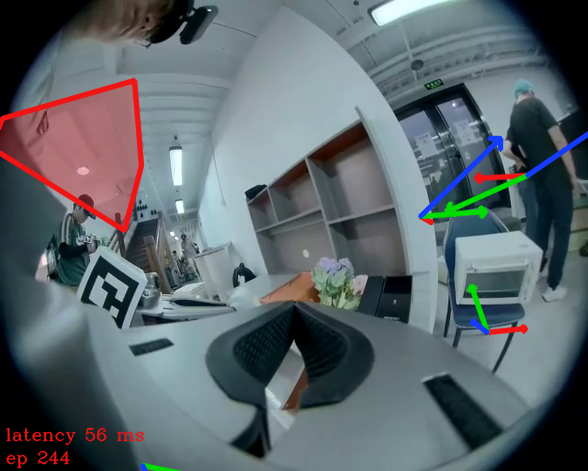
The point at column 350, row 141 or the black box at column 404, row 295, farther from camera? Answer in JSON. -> {"estimate": "point at column 350, row 141"}
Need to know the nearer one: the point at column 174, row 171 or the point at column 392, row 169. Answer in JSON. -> {"estimate": "point at column 392, row 169"}
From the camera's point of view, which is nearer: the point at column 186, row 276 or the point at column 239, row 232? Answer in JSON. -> {"estimate": "point at column 239, row 232"}
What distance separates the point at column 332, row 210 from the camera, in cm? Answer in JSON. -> {"estimate_cm": 55.5}
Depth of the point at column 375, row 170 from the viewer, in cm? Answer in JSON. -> {"estimate_cm": 45.4}
